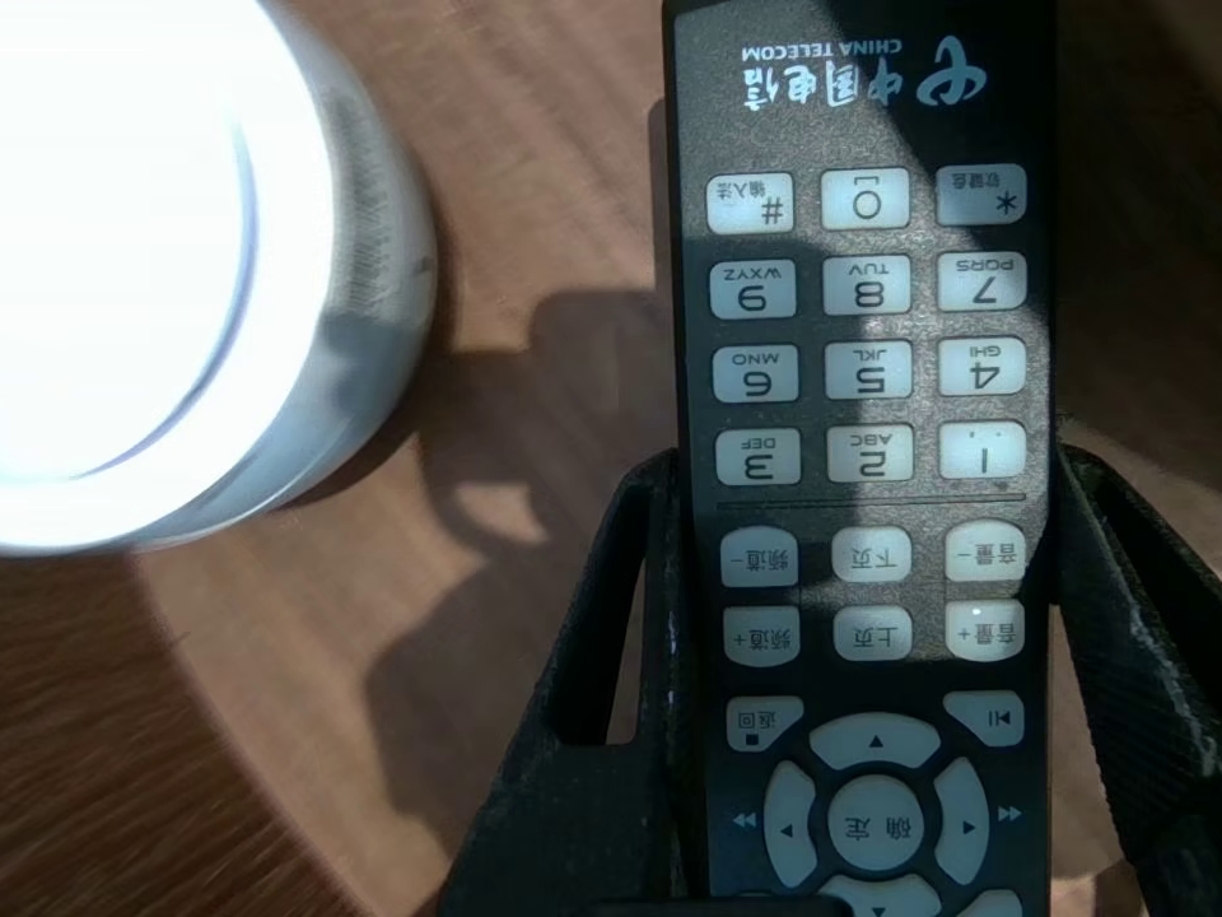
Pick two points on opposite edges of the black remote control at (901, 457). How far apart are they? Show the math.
Actual size ≈ 4.5 cm
Opposite edges: (684, 458), (1053, 457)
Size in pixels = √((1053 − 684)² + (458 − 457)²) = 369 px
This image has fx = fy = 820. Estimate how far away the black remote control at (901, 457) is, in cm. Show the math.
Depth = focal length × actual size ÷ size in pixels = 820 × 4.5 ÷ 369 = 10.0 cm
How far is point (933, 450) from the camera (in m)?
0.101
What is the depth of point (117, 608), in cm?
16.9
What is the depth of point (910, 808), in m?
0.105
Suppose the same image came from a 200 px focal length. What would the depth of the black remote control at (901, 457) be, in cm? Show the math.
Depth = focal length × actual size ÷ size in pixels = 200 × 4.5 ÷ 369 = 2.4 cm
